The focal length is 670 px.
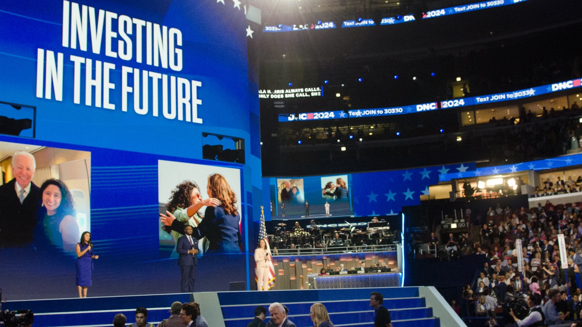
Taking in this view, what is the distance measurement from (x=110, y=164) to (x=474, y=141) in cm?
2565

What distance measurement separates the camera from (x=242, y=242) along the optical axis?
19.5 metres

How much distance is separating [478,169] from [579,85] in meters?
6.90

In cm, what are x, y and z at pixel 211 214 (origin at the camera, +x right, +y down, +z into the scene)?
(-226, 145, 1895)

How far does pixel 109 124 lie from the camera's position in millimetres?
17478

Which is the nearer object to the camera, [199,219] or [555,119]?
[199,219]

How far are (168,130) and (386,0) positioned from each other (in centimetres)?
2255

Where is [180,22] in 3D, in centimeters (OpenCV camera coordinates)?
(-319, -408, 1923)

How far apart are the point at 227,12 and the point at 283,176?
18261mm

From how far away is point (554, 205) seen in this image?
1273 inches

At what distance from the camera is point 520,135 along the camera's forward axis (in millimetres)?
37393

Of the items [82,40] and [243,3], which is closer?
[82,40]

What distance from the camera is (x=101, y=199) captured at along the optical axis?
1697 cm

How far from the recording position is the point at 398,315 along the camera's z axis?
50.9 ft

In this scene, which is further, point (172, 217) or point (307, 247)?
point (307, 247)

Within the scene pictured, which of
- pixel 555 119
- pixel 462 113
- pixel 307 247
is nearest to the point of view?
pixel 307 247

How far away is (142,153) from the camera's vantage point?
17916 millimetres

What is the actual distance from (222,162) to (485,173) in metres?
22.1

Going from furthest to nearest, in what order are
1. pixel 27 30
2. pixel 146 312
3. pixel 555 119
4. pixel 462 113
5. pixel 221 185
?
1. pixel 462 113
2. pixel 555 119
3. pixel 221 185
4. pixel 27 30
5. pixel 146 312

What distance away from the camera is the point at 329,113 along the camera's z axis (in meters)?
39.7

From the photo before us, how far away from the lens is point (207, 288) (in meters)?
18.3

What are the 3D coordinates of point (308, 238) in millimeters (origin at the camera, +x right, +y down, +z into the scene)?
(768, 3246, 28882)

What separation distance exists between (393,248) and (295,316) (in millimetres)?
11934
